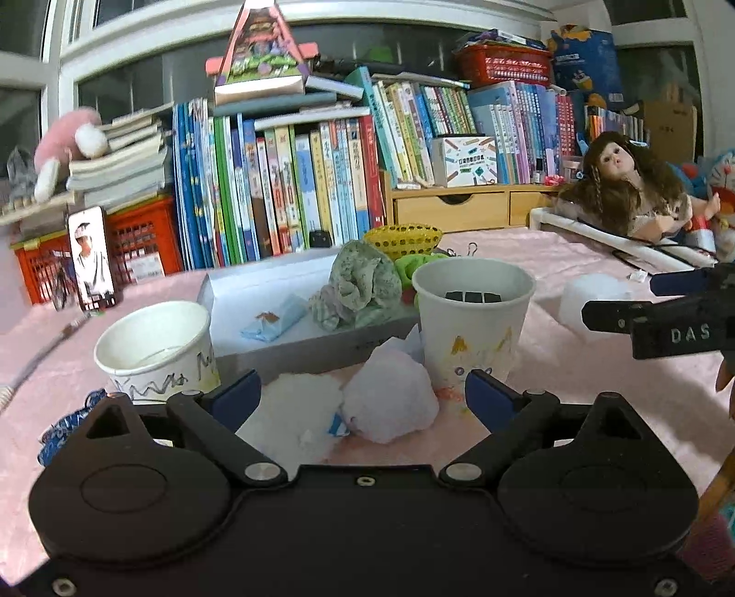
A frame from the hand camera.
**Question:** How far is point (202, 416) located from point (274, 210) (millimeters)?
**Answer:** 540 mm

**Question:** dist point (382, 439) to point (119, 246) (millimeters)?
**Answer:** 537 mm

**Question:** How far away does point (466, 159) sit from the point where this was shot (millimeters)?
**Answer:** 595 mm

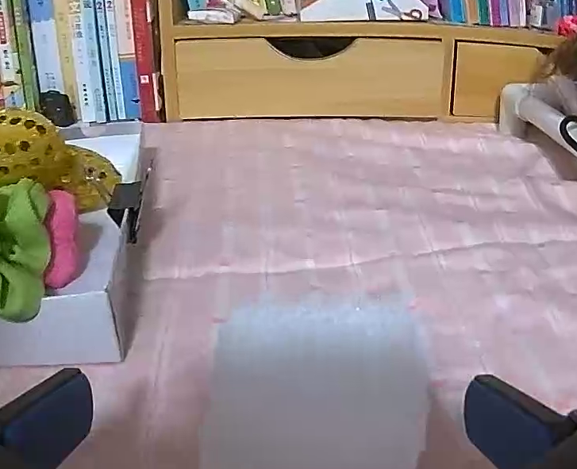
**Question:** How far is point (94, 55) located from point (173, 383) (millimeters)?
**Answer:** 405 mm

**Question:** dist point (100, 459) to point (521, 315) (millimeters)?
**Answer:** 186 mm

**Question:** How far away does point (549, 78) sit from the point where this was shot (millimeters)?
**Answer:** 409 mm

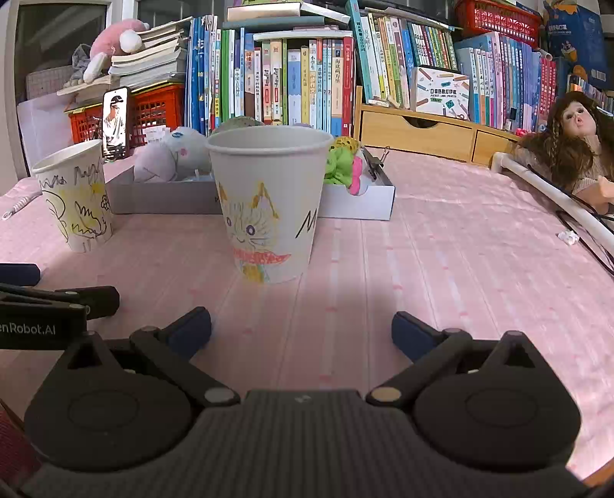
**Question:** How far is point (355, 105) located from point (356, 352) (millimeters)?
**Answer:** 493 mm

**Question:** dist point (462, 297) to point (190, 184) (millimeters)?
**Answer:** 243 mm

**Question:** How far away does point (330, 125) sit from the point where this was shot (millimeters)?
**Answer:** 563 mm

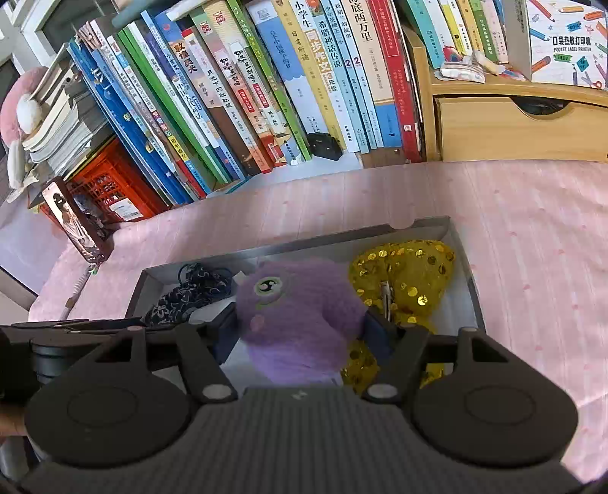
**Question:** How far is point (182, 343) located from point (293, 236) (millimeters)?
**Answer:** 199 mm

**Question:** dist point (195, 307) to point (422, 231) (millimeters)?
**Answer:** 183 mm

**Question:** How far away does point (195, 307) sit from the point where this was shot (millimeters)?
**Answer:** 210 mm

